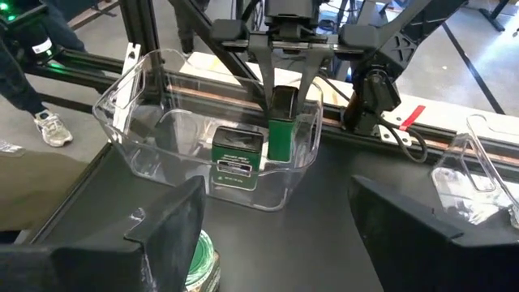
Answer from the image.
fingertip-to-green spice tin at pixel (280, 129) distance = 196 mm
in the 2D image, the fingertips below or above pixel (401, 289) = above
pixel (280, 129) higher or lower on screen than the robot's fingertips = higher
